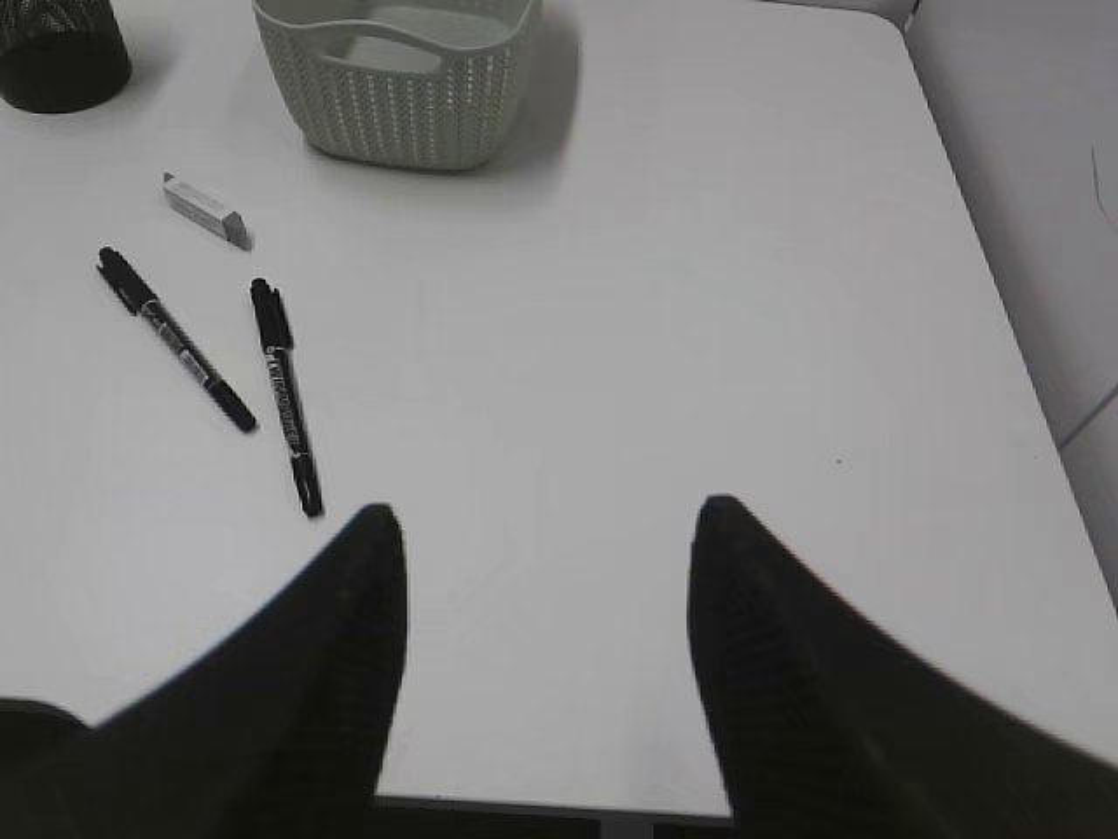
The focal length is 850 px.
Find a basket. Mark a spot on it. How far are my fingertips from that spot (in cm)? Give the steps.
Where the fingertips would meet: at (554, 568), depth ≈ 12.1 cm
Basket: at (390, 83), depth ≈ 44.9 cm
Forward = object depth - fingertip depth = 44.9 - 12.1 = 32.8 cm
Right of the fingertips ≈ -8.9 cm
Down from the fingertips ≈ -18.4 cm
Total distance = √(forward² + right² + down²) = √(32.8² + (-8.9)² + (-18.4)²) = 38.6 cm
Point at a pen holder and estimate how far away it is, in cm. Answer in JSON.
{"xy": [63, 56], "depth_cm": 48.9}
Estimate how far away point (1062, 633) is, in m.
0.36
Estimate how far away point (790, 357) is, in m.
0.44
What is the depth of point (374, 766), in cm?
10.3
